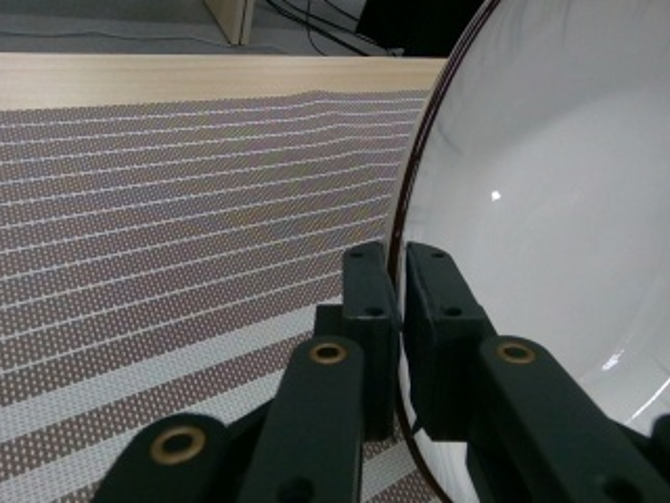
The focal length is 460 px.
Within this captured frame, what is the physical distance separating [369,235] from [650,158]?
133mm

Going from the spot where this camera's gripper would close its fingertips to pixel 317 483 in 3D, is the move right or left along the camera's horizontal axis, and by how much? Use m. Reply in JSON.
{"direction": "left", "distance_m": 0.017}

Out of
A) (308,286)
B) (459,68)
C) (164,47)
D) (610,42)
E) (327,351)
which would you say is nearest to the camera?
(327,351)

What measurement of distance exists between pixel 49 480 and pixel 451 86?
0.542ft

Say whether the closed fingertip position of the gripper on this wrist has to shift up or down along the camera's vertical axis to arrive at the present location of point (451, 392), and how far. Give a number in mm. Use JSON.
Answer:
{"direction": "down", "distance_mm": 17}

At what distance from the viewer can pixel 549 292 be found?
17.1cm

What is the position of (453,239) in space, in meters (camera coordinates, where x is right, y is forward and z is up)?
(0.041, 0.154, 0.004)

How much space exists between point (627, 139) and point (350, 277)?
137 millimetres

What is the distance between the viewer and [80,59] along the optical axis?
27.2 cm

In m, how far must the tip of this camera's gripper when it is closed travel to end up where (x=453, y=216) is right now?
0.049

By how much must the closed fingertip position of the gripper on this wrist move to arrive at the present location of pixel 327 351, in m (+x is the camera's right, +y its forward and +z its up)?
(-0.017, -0.038, -0.009)

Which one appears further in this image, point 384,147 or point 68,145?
point 384,147

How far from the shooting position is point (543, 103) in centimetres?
14.5

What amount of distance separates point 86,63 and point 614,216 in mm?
290

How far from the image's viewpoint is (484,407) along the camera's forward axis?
71 mm

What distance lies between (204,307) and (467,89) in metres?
0.133

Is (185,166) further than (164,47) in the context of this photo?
No

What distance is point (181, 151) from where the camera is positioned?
0.247 meters

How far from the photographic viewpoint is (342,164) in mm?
280

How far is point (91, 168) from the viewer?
0.223 metres

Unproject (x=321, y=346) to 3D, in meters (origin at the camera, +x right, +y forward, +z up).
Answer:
(-0.002, 0.075, -0.016)

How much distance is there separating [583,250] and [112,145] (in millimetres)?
227

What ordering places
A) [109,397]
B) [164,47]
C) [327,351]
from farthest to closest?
1. [164,47]
2. [109,397]
3. [327,351]

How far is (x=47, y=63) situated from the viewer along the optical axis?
0.262 meters

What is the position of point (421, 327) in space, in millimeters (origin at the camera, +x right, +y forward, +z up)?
(16, 84, -14)

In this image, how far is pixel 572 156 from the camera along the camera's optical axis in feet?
0.531

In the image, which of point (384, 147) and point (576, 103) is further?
point (384, 147)
